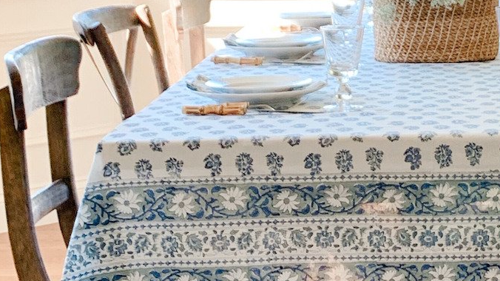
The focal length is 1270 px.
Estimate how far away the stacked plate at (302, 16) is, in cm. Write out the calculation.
Edge pixels: (280, 20), (332, 15)
Physical span ≈ 14.1 cm
Apparent span = √((332 - 280)² + (20 - 15)²) = 52 px
Depth = focal length · physical span / apparent span = 1270 · 14.1 / 52 = 344.4 cm
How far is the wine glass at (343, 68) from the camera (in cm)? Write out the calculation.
Edge pixels: (345, 26), (341, 109)
Physical span ≈ 15.6 cm
Apparent span = √((345 - 341)² + (109 - 26)²) = 83 px
Depth = focal length · physical span / apparent span = 1270 · 15.6 / 83 = 238.7 cm
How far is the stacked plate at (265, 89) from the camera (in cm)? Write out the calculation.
Edge pixels: (186, 81), (325, 84)
Physical span ≈ 26.0 cm
Apparent span = √((325 - 186)² + (84 - 81)²) = 139 px
Depth = focal length · physical span / apparent span = 1270 · 26.0 / 139 = 237.6 cm
